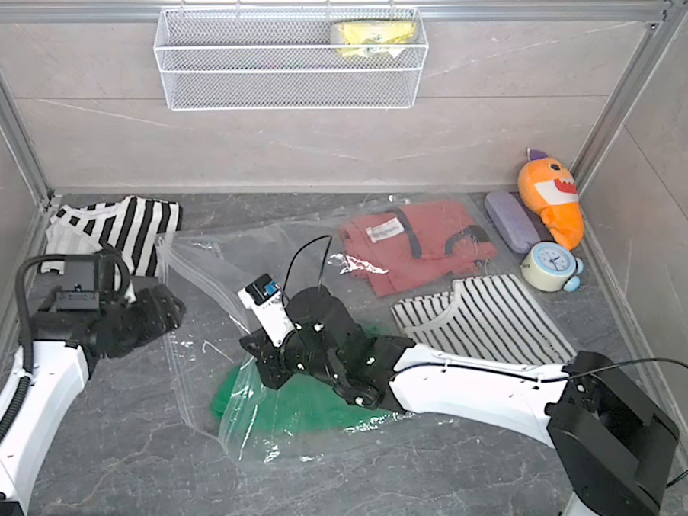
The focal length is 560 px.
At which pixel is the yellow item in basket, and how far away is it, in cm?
(357, 36), 85.6 cm
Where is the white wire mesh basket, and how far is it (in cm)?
(335, 56), 90.8 cm
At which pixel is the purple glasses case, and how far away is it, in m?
(507, 213), 1.157 m
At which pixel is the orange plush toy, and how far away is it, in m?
(548, 189), 1.129 m
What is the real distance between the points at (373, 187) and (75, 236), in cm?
65.5
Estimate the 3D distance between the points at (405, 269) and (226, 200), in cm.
41.3
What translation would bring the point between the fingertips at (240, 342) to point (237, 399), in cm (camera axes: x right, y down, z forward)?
-0.4, 8.4, -0.3
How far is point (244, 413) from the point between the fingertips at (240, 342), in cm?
10.3
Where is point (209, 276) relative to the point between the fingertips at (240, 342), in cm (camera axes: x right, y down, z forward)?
-5.3, -9.6, 5.5
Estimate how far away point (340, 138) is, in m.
1.166
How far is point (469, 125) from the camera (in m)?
1.142
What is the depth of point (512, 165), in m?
1.209
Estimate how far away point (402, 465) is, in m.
0.856
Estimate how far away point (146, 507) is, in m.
0.821
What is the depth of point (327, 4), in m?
0.921
